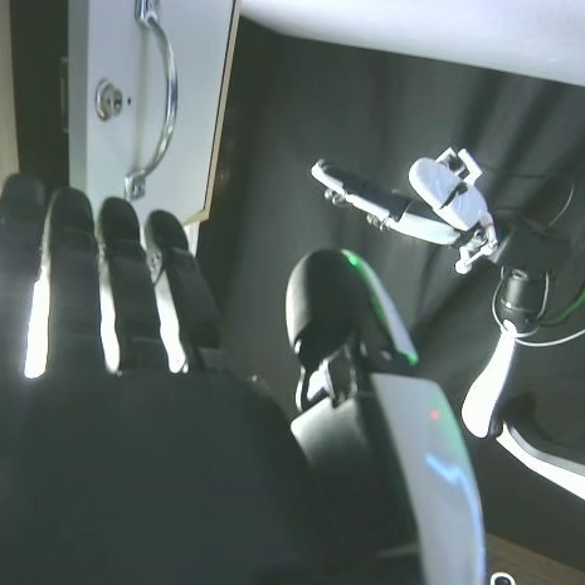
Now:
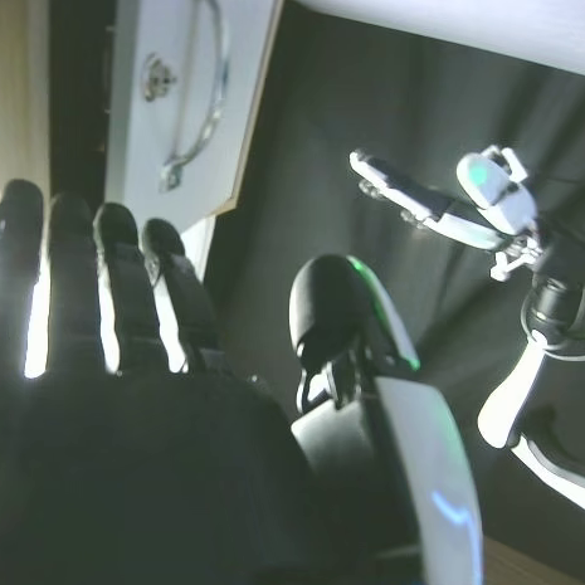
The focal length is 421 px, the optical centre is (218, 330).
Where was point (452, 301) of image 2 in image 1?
[432, 300]
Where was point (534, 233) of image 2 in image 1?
[488, 227]
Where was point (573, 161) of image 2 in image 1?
[534, 159]
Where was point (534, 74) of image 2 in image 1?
[491, 81]
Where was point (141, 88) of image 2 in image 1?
[95, 109]
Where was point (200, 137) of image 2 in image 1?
[157, 151]
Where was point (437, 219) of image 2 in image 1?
[397, 219]
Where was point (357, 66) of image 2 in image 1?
[325, 81]
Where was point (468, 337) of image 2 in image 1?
[451, 334]
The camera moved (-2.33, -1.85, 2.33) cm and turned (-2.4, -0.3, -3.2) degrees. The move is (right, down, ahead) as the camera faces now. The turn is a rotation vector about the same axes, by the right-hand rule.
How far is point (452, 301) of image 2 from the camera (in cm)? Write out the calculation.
Same point in image 1: (432, 300)
Lens distortion: small
Corrected for the turn = (432, 300) rotated by (2.4, 0.3, 3.2) degrees = (437, 294)
Shift in x = 437 − 452 = -15 px
Pixels from centre = 437 − 218 = 219 px
Depth = (focal length × move right − pixels from centre × move ahead) ÷ shift = (421 × (-2.33) − 219 × 2.33) ÷ (-15) = (-980.93 − 510.27) ÷ (-15) = -1491.2 ÷ (-15) = 99.4 cm
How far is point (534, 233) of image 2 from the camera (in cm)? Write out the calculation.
Same point in image 1: (488, 227)
Lens distortion: too large to triangulate
Depth ≈ 47.7 cm
